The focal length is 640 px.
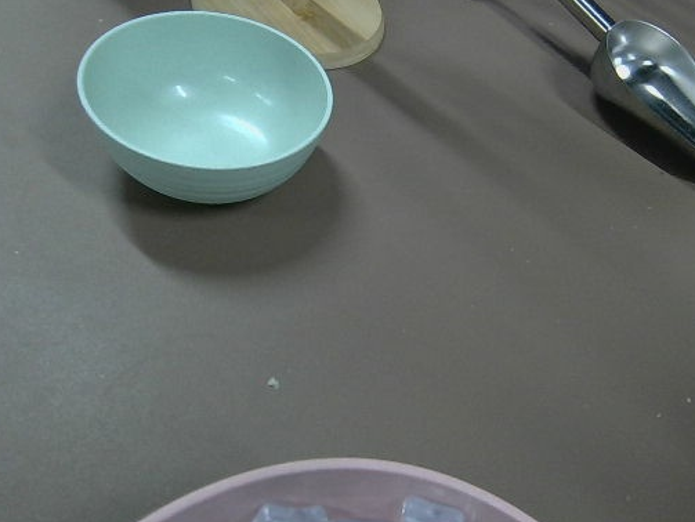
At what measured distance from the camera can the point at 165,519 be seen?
17.7 centimetres

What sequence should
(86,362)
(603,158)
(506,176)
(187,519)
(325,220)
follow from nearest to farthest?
(187,519) → (86,362) → (325,220) → (506,176) → (603,158)

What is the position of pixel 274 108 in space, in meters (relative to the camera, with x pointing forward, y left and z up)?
(0.402, 0.045, 0.095)

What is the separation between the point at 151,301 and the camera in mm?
328

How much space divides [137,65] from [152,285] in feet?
0.445

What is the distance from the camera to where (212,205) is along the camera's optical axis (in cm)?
37.4

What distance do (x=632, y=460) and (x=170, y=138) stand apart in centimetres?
31.4

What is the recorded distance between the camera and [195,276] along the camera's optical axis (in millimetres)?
342

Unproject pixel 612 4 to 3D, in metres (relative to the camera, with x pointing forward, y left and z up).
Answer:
(0.624, -0.265, 0.257)

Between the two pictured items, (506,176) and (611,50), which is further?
(611,50)

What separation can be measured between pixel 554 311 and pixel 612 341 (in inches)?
1.47

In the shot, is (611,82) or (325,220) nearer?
(325,220)

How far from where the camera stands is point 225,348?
32.0 centimetres

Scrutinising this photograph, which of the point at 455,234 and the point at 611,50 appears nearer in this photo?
the point at 455,234

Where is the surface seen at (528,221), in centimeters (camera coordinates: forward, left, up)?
(41.3, -11.9, 2.6)

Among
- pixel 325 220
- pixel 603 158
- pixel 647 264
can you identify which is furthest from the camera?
pixel 603 158

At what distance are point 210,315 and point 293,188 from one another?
103mm

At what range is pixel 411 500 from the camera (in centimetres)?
20.1

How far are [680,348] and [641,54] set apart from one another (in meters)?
0.262

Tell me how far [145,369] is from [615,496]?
0.235 metres

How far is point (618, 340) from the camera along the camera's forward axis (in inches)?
14.39

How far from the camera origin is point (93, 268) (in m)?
0.334

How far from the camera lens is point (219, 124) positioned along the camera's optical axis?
1.326 ft
